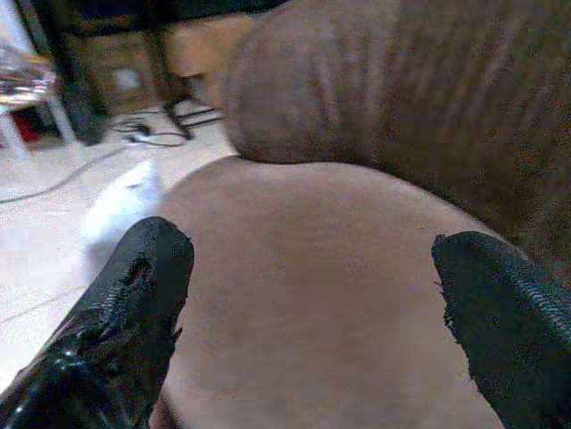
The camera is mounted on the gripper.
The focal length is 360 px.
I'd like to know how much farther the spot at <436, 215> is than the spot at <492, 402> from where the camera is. 494 millimetres
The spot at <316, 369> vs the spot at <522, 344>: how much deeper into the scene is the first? 284 millimetres
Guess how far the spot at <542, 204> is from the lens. 485 millimetres
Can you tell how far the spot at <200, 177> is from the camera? 687 millimetres
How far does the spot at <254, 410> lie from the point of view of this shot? 331 millimetres
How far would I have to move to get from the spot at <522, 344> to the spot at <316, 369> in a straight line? 312 millimetres
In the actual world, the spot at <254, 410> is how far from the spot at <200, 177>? 454 millimetres
